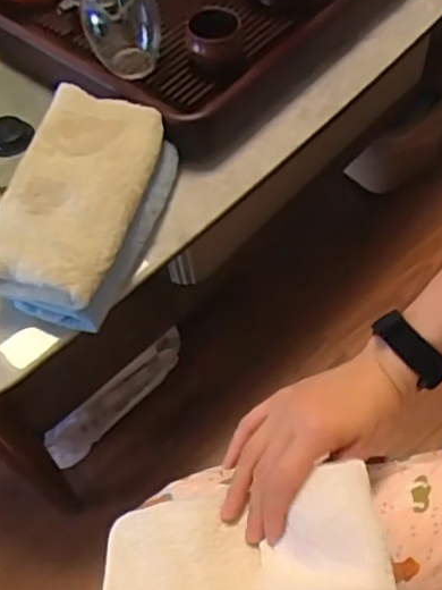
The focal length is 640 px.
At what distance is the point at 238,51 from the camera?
0.779 metres

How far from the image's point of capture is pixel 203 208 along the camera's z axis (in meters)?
0.737

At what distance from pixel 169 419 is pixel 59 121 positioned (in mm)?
500

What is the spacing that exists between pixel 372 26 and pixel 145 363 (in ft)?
1.809

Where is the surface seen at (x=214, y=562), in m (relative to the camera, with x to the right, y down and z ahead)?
(-0.005, 0.184, 0.421)

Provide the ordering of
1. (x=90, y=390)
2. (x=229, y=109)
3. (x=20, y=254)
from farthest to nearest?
1. (x=90, y=390)
2. (x=229, y=109)
3. (x=20, y=254)

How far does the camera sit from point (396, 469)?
18.37 inches

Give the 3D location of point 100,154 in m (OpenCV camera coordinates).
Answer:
(-0.117, -0.135, 0.684)

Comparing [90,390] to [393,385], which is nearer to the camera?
[393,385]

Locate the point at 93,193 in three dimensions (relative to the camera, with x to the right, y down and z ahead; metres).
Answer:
(-0.119, -0.092, 0.650)

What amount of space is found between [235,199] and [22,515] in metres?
0.558

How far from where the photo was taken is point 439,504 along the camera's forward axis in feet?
1.426

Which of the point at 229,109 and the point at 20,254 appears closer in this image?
the point at 20,254

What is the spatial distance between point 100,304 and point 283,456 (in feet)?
0.995

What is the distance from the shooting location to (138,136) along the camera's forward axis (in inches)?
27.80

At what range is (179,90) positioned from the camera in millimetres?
777

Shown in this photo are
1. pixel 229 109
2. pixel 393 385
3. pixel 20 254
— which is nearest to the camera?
pixel 393 385

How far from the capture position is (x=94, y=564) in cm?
90.3

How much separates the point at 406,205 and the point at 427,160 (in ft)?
0.294

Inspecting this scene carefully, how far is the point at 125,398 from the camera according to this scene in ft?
3.057

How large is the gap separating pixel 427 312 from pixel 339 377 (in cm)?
7.9

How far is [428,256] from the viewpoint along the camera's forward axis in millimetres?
1150
